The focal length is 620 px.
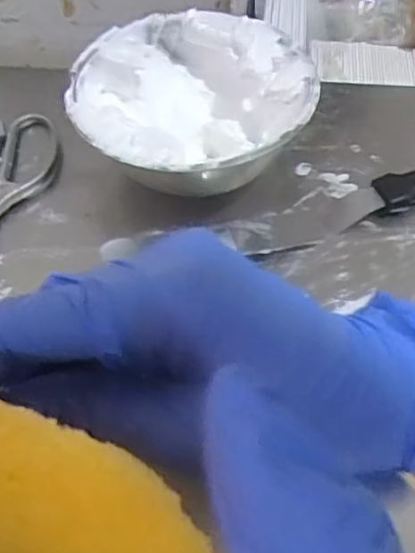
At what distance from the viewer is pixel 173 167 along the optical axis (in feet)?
1.240

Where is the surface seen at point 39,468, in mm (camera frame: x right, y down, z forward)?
(-25, 29, 96)

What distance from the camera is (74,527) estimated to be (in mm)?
91

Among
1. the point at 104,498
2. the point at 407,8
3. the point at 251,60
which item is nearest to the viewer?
the point at 104,498

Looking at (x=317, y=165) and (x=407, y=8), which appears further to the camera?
(x=407, y=8)

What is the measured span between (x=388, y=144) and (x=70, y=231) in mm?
251

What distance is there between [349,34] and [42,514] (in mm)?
719

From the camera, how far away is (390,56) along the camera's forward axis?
680 mm

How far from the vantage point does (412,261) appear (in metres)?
0.409

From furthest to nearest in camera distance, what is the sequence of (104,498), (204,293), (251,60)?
(251,60) > (204,293) > (104,498)

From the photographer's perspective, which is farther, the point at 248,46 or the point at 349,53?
the point at 349,53

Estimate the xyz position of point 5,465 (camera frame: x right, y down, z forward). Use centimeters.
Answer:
(-3.0, 2.8, 9.7)

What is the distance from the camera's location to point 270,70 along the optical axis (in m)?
0.435

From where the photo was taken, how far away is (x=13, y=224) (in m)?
0.443

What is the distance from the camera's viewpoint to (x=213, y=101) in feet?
1.616

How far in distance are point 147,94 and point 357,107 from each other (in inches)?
6.75

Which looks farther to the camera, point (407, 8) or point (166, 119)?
point (407, 8)

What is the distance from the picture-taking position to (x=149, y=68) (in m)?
0.470

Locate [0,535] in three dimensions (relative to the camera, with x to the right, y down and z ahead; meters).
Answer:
(-0.029, 0.037, 0.091)

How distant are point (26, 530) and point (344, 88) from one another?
48.8cm

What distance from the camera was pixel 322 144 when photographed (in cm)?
47.9

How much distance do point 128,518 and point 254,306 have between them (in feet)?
0.304
